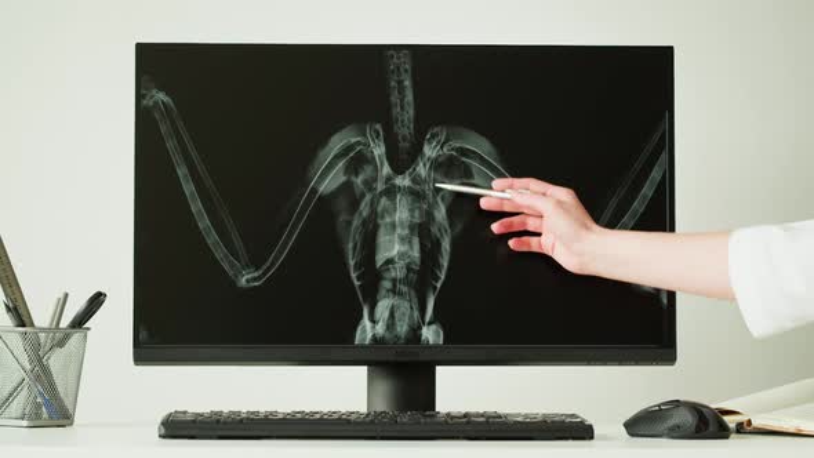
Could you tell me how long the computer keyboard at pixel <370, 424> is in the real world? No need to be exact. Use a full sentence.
The longest measurement of the computer keyboard at pixel <370, 424> is around 0.4 m.

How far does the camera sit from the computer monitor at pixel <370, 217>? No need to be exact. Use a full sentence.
From the viewpoint of this photo, the computer monitor at pixel <370, 217> is 1.8 m away.

